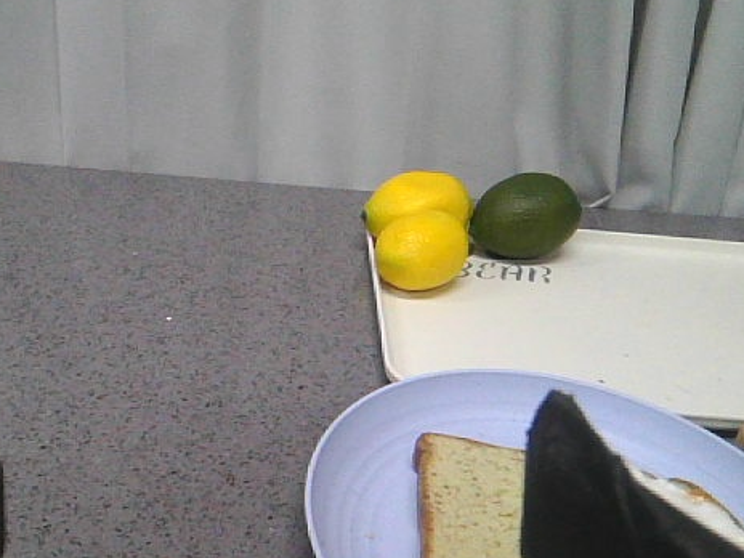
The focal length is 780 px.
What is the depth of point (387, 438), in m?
0.40
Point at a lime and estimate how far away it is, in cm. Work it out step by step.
Location: (526, 217)
Edge pixels: (472, 216), (579, 216)
Size in the image = 579 - 472 = 107 px
Physical size: about 8.1 cm
Depth = focal length * physical size / size in the image = 780 * 8.1 / 107 = 59.0 cm
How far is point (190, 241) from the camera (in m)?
0.63
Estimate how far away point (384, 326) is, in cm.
50.0
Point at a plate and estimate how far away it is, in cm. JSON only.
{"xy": [363, 480], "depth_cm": 37.5}
